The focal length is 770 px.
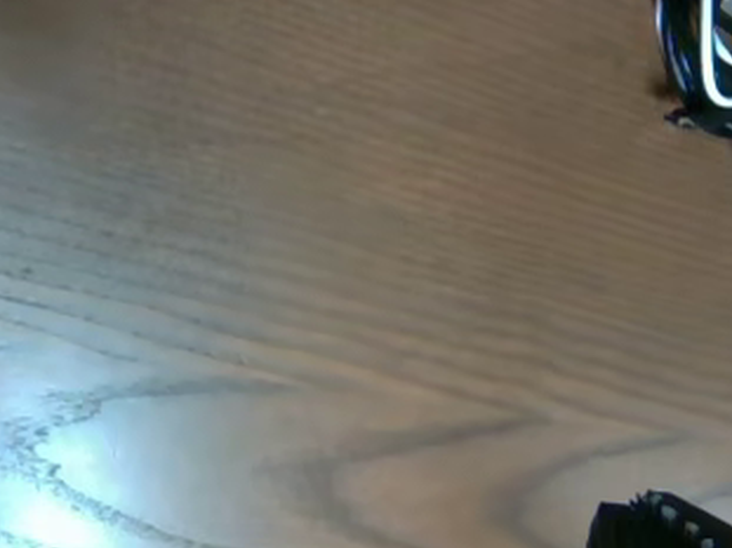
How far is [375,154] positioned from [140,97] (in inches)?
3.27

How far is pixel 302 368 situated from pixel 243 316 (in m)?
0.03

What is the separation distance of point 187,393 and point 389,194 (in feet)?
0.33

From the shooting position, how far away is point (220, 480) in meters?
0.28

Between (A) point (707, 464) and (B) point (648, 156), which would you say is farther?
(A) point (707, 464)

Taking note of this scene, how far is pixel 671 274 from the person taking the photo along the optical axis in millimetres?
341

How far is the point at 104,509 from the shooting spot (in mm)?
267

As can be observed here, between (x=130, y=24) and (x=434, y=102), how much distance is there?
0.350ft

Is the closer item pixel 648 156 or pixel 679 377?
pixel 648 156

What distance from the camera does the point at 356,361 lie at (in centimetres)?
29.1

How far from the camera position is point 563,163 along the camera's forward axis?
0.30 m

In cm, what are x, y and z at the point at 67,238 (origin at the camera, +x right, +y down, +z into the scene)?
(-9.5, -1.1, 23.2)

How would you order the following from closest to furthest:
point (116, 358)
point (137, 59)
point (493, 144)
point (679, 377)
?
1. point (137, 59)
2. point (116, 358)
3. point (493, 144)
4. point (679, 377)

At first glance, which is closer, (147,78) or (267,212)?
(147,78)

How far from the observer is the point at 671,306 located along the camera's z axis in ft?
1.14

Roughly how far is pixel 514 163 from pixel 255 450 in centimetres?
14.4

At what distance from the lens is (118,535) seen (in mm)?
273

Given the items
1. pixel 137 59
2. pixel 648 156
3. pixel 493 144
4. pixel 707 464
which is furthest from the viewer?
pixel 707 464

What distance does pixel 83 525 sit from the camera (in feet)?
0.87

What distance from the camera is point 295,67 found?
24.6cm

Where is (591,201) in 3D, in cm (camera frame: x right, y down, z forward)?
(8.6, -2.8, 31.2)

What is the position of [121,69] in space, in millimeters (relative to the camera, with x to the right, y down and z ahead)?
(-74, -62, 224)

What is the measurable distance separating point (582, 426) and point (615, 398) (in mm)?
19
